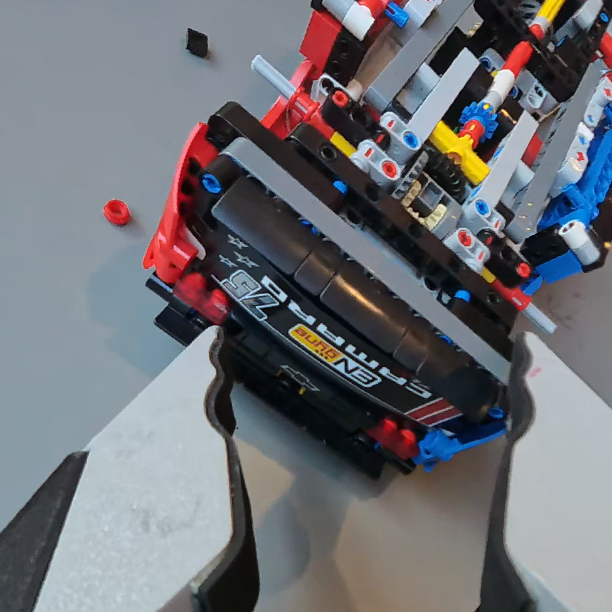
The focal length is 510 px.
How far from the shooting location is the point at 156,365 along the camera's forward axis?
167 millimetres

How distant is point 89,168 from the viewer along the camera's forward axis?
0.189 metres

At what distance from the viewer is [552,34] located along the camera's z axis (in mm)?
242

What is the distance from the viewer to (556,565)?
2.40 inches

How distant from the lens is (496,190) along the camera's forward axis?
0.591ft

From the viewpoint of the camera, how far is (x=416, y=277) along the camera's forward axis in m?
0.155

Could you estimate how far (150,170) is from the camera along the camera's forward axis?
0.650ft

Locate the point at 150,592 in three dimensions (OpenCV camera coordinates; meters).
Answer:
(-0.020, 0.038, 0.065)

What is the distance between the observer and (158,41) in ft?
0.741

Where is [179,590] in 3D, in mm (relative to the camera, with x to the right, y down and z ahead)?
(-16, 38, 64)

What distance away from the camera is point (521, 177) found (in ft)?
0.635
